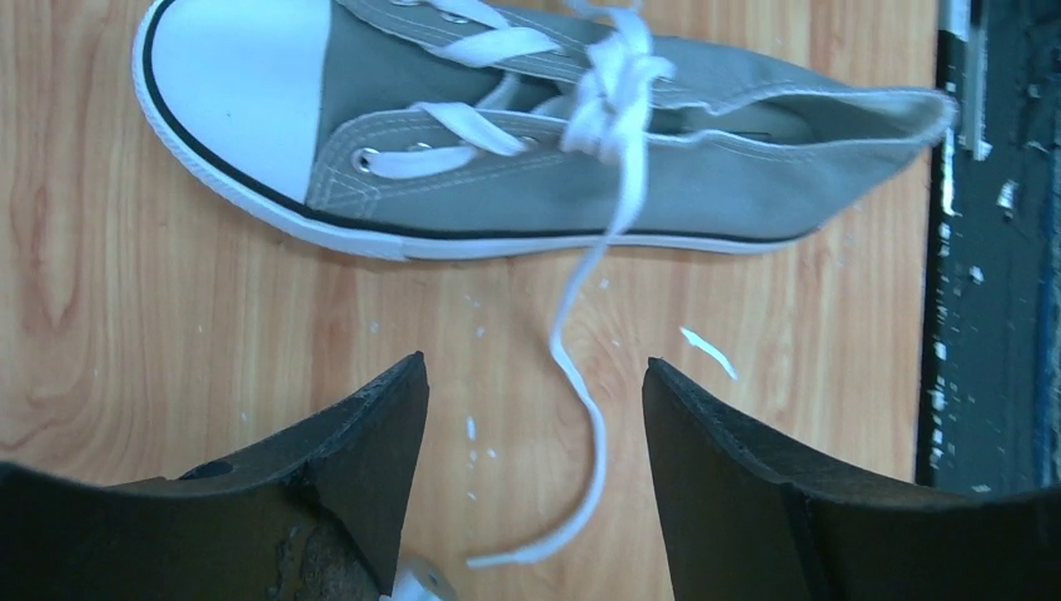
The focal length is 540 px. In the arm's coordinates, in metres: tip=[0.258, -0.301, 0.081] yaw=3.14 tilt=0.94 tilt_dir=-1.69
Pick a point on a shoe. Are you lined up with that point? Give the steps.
Shoe: at (418, 128)
Where the gripper would land if lowered straight down: (509, 356)
Error right in the picture ≈ -0.034 m
Error up in the picture ≈ 0.070 m
Picture right, in the arm's axes = (cos(yaw), sin(yaw)) = (cos(3.14), sin(3.14)) = (-1.000, 0.002)
Picture up, in the arm's axes = (-sin(yaw), cos(yaw)) = (-0.002, -1.000)
Move = error right × picture right + error up × picture up = -0.034 × (-1.000, 0.002) + 0.070 × (-0.002, -1.000) = (0.034, -0.070) m
Target = tip + move = (0.258, -0.301) + (0.034, -0.070) = (0.292, -0.371) m
Length of the move = √(0.034² + (-0.070)²) = 0.078 m
Lined up (within 0.02 m)? 0.078 ≥ 0.02, so no
